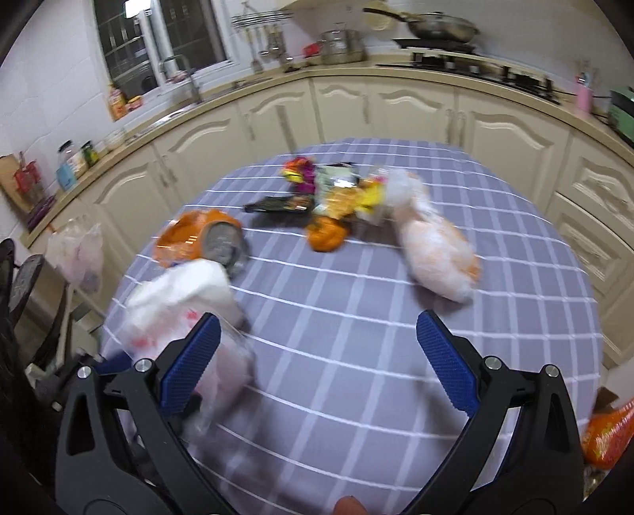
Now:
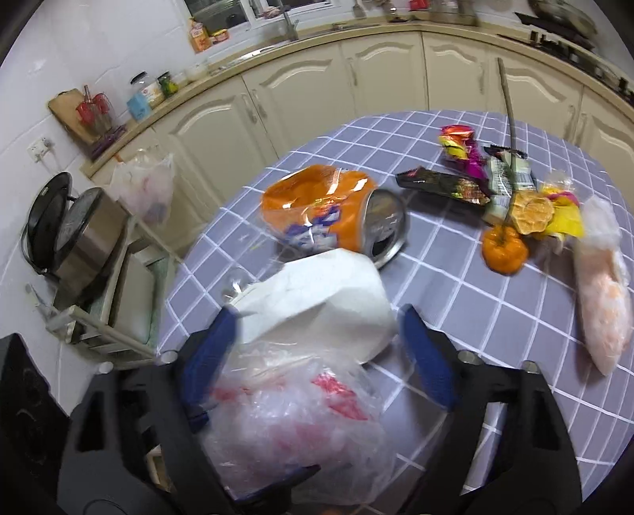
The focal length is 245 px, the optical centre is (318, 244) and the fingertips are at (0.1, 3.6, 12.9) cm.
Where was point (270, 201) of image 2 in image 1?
[160, 245]
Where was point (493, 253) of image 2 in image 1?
[313, 239]
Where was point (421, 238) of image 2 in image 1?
[262, 244]
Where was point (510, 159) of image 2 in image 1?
[332, 170]
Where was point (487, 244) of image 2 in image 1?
[309, 234]
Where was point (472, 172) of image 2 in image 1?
[306, 190]
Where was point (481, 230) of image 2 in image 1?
[310, 227]
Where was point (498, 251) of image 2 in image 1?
[314, 236]
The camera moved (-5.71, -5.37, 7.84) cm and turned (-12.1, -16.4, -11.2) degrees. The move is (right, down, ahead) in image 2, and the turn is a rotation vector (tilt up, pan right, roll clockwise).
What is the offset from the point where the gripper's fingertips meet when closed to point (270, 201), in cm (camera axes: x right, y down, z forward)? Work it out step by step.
Same point in image 1: (160, 245)
Lens distortion: too large to triangulate
Depth ≈ 18.9 cm
Right of the camera = (x − centre x) × depth ÷ focal length = (270 − 318) × 18.9 ÷ 245 = -3.7 cm
Down from the camera = (y − centre y) × depth ÷ focal length = (201 − 244) × 18.9 ÷ 245 = -3.3 cm
From the fingertips = (right, down, depth) − fingertips = (-3.7, -3.3, 18.9) − (0.1, 3.6, 12.9) = (-3.8, -6.9, 6.0) cm
If I closed now, would that point be between the fingertips? no
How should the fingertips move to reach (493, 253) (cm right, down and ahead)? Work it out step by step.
Same point in image 1: (313, 239)
Lens distortion: too large to triangulate
Depth ≈ 13.9 cm
Right of the camera ≈ 12.2 cm
Down from the camera ≈ 0.6 cm
From the fingertips = (right, down, depth) − fingertips = (12.2, 0.6, 13.9) − (0.1, 3.6, 12.9) = (12.1, -3.0, 1.0) cm
If I closed now, would that point be between the fingertips? no
